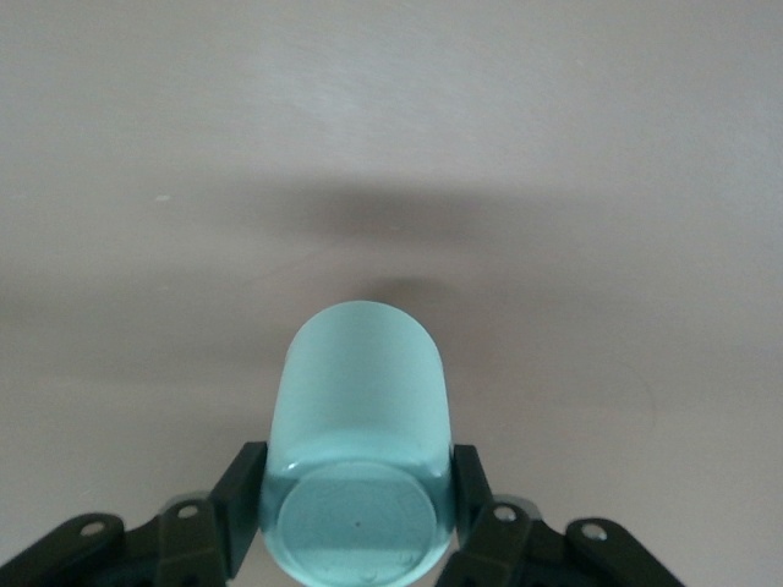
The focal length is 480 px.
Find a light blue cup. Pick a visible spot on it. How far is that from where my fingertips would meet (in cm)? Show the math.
Where the fingertips would meet: pixel (363, 467), depth: about 16.4 cm
Light blue cup: pixel (357, 500), depth: about 13.3 cm
Ahead = object depth - fingertip depth = 13.3 - 16.4 = -3.1 cm
Right of the fingertips: about 0.0 cm
Down from the fingertips: about -0.2 cm
Distance = sqrt(ahead^2 + right^2 + down^2) = sqrt((-3.1)^2 + 0.0^2 + (-0.2)^2) = 3.1 cm
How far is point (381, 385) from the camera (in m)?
0.155
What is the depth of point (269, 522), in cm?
13.5
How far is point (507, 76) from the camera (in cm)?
26.7
